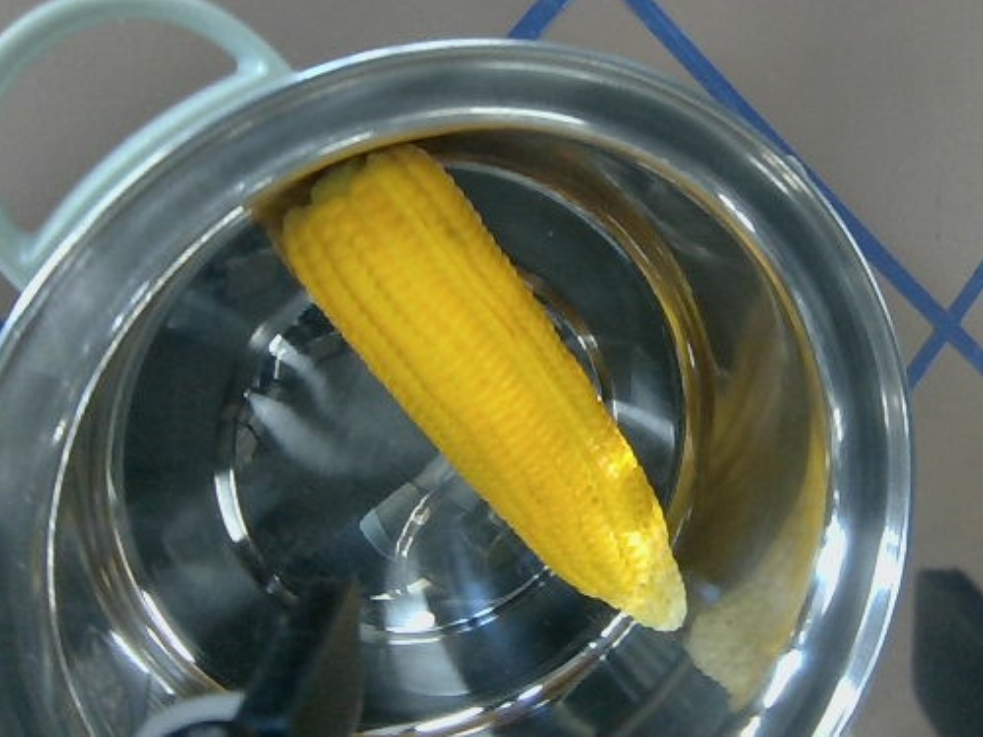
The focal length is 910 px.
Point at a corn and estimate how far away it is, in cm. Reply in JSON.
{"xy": [388, 246], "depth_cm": 24.2}
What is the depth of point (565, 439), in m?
0.265
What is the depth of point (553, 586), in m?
0.323
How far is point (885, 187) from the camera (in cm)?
41.6
